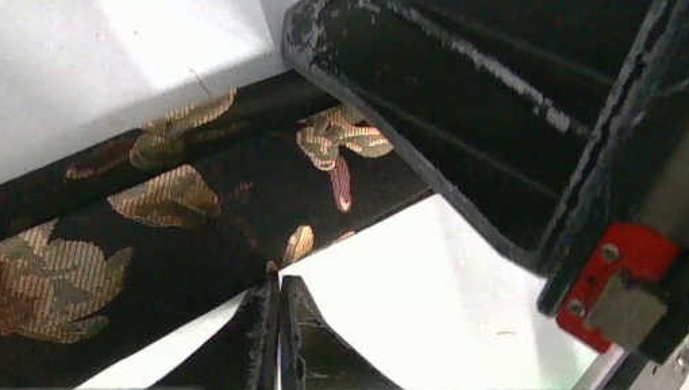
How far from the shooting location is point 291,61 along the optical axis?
0.135 m

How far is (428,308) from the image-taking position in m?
0.204

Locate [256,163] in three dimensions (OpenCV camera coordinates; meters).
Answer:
(-0.020, -0.007, 0.126)

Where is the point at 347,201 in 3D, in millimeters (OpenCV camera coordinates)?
(0, 2, 143)

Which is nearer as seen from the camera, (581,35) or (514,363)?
(581,35)

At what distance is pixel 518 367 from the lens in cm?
26.0

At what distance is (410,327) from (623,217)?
0.134m

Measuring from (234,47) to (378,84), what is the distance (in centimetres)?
3.6

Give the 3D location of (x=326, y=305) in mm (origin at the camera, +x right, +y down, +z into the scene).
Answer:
(-6, 32, 169)

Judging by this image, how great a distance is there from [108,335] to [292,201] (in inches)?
1.92

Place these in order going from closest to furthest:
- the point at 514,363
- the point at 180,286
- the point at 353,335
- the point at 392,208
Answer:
1. the point at 180,286
2. the point at 392,208
3. the point at 353,335
4. the point at 514,363

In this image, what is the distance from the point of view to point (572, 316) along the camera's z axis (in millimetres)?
81

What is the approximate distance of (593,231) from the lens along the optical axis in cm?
7.6

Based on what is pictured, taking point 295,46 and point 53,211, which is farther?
point 295,46

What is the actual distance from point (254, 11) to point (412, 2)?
43mm

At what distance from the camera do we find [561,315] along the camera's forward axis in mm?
82

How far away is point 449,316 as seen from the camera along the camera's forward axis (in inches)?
8.43

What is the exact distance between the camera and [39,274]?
9.8cm

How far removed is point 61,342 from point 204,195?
0.039 metres

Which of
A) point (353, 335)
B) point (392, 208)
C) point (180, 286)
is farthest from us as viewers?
point (353, 335)

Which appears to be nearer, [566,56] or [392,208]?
[566,56]

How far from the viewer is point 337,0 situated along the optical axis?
117 mm

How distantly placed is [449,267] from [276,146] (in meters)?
0.100
